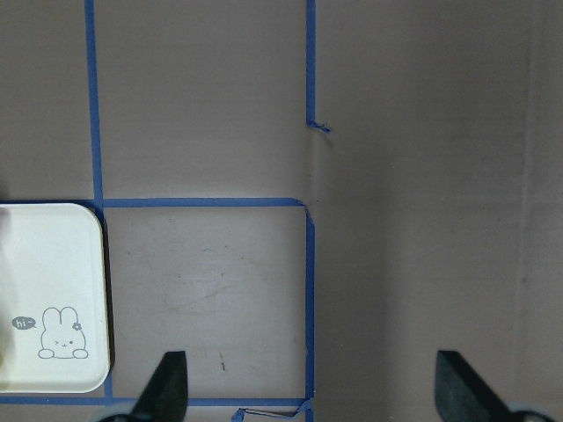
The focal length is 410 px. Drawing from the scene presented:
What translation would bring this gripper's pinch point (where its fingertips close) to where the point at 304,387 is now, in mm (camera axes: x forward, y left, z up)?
(322, -12, -149)

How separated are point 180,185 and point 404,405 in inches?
14.49

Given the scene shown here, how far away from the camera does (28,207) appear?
0.461 meters

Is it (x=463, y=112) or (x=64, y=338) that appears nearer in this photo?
(x=463, y=112)

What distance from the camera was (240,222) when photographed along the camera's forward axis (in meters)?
0.462

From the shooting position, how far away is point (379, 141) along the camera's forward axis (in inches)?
17.73

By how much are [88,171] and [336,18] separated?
32.1 cm

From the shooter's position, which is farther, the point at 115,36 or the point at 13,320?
the point at 13,320

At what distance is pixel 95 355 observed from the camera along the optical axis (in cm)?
48.0

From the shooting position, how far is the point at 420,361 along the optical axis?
1.567 feet

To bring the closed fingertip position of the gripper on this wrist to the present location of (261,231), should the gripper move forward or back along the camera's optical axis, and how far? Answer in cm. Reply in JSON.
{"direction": "forward", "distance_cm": 30.3}

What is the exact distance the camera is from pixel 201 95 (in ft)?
1.467

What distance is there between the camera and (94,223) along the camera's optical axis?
46.0 cm

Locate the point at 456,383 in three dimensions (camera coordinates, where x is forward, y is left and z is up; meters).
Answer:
(0.129, -0.055, -0.054)

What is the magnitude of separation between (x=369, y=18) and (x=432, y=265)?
0.280 meters

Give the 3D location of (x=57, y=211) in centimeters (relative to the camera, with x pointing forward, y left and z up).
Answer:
(46.1, 25.6, 0.1)

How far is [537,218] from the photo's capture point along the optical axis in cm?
45.8

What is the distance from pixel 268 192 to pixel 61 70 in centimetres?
26.4

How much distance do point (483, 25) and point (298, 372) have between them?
0.438 meters

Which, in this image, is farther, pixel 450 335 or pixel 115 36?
pixel 450 335

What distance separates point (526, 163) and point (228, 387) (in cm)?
42.7

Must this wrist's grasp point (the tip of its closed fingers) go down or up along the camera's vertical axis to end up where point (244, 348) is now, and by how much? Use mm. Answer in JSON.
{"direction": "down", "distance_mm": 102}

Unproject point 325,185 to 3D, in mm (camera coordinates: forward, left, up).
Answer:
(456, -46, 30)

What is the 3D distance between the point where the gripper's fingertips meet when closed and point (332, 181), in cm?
31.3

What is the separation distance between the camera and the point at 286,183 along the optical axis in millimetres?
457
